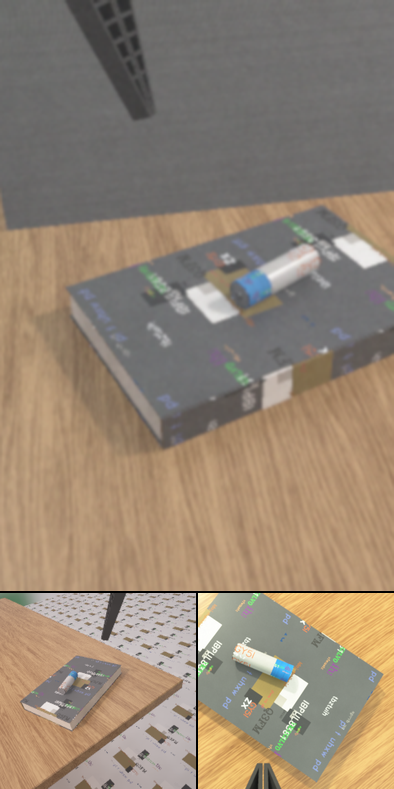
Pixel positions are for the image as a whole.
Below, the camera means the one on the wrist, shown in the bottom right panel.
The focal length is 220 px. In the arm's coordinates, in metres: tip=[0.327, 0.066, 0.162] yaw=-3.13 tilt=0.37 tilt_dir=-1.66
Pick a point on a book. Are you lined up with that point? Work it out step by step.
Book: at (264, 700)
Where the gripper would land: (259, 746)
Offset right in the picture ~ 0.007 m
Offset up in the picture ~ 0.058 m
Picture right, in the arm's axes = (cos(yaw), sin(yaw)) = (cos(-3.13), sin(-3.13)) = (-1.000, -0.012)
Picture up, in the arm's axes = (-sin(yaw), cos(yaw)) = (0.012, -1.000)
Move = offset right * picture right + offset up * picture up = 0.007 * (-1.000, -0.012) + 0.058 * (0.012, -1.000) = (-0.006, -0.058) m
Target = tip + move = (0.327, 0.066) + (-0.006, -0.058) = (0.321, 0.008) m
Length of the move = sqrt((-0.006)**2 + (-0.058)**2) = 0.058 m
Lined up (within 0.02 m)? 0.058 >= 0.02, so no
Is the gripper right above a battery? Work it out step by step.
Battery: at (262, 662)
Where the gripper would land: (259, 746)
Offset right in the picture ~ 0.003 m
Offset up in the picture ~ 0.099 m
Picture right, in the arm's axes = (cos(yaw), sin(yaw)) = (cos(-3.13), sin(-3.13)) = (-1.000, -0.012)
Picture up, in the arm's axes = (-sin(yaw), cos(yaw)) = (0.012, -1.000)
Move = offset right * picture right + offset up * picture up = 0.003 * (-1.000, -0.012) + 0.099 * (0.012, -1.000) = (-0.002, -0.099) m
Target = tip + move = (0.327, 0.066) + (-0.002, -0.099) = (0.325, -0.033) m
Length of the move = sqrt((-0.002)**2 + (-0.099)**2) = 0.099 m
Lined up (within 0.02 m)? 0.099 >= 0.02, so no
